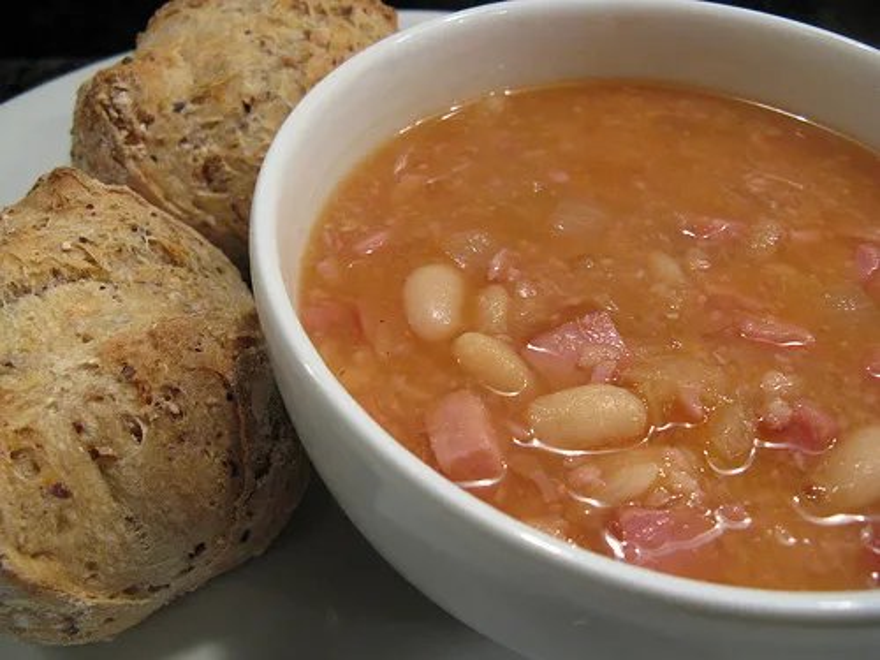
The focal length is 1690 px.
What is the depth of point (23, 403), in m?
0.231
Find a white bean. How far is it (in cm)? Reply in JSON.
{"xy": [588, 416], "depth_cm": 22.6}
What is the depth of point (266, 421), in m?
0.249
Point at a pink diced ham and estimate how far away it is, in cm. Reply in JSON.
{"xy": [669, 539], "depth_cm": 21.8}
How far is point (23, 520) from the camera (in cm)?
22.4
